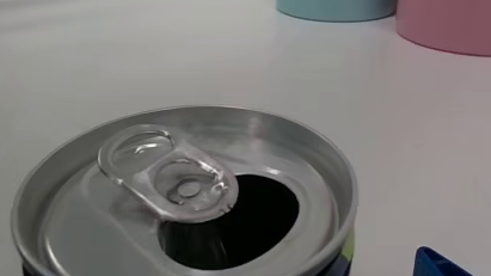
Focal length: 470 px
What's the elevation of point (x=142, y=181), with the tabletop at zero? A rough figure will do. 0.10 m
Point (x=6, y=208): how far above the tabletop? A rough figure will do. 0.00 m
